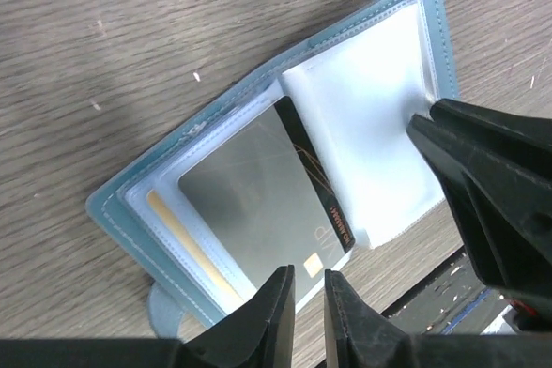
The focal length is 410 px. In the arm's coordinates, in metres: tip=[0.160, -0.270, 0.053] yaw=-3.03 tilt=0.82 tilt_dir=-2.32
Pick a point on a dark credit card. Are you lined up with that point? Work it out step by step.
Dark credit card: at (254, 202)
Spot straight below the gripper: (265, 251)
Gap right in the image: about -0.004 m
Gap up in the image: about 0.023 m
Image right, in the arm's axes = (cos(yaw), sin(yaw)) = (cos(-3.03), sin(-3.03)) = (-0.994, -0.111)
Image up, in the arm's axes = (-sin(yaw), cos(yaw)) = (0.111, -0.994)
Move = gap right * image right + gap up * image up = -0.004 * (-0.994, -0.111) + 0.023 * (0.111, -0.994) = (0.007, -0.022) m
New position = tip + move = (0.160, -0.270) + (0.007, -0.022) = (0.167, -0.292) m
Distance to move = sqrt(0.007^2 + (-0.022)^2) = 0.023 m
Lined up (within 0.02 m)? 0.023 >= 0.02, so no
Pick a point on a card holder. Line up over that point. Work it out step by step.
Card holder: at (118, 210)
Spot straight below the gripper: (265, 251)
Gap right in the image: about -0.051 m
Gap up in the image: about 0.027 m
Image right, in the arm's axes = (cos(yaw), sin(yaw)) = (cos(-3.03), sin(-3.03)) = (-0.994, -0.111)
Image up, in the arm's axes = (-sin(yaw), cos(yaw)) = (0.111, -0.994)
Move = gap right * image right + gap up * image up = -0.051 * (-0.994, -0.111) + 0.027 * (0.111, -0.994) = (0.054, -0.021) m
New position = tip + move = (0.160, -0.270) + (0.054, -0.021) = (0.214, -0.291) m
Distance to move = sqrt(0.054^2 + (-0.021)^2) = 0.058 m
Lined up to begin with (within 0.02 m)? 0.058 >= 0.02, so no
